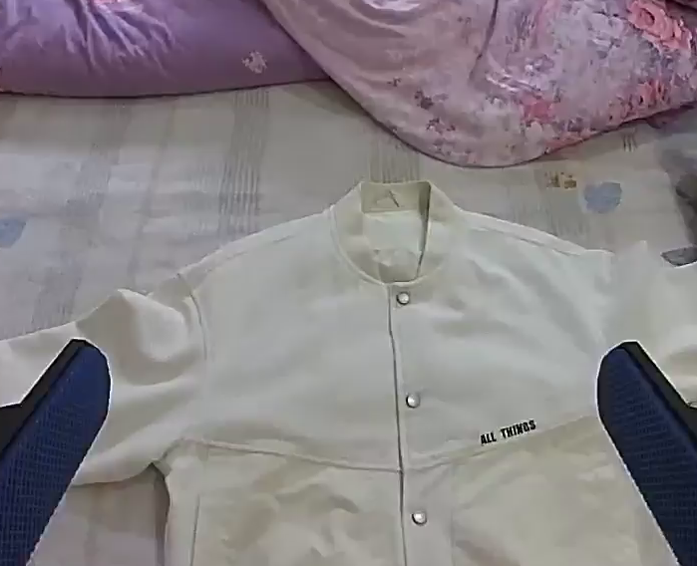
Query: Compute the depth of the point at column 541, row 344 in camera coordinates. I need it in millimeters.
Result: ~676 millimeters
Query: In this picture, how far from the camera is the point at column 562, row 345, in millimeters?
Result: ~676 millimeters
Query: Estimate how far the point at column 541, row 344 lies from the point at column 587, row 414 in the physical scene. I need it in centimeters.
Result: ~9.8 centimeters
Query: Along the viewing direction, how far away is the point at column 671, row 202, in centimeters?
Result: ~81.4 centimeters
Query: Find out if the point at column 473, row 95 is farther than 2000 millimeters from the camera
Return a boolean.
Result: false
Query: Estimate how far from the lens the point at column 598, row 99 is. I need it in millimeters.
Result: ~812 millimeters
